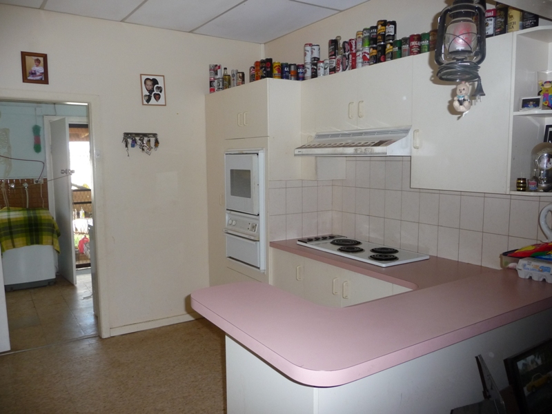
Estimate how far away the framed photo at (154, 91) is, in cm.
382.1
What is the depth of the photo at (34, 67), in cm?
331.9
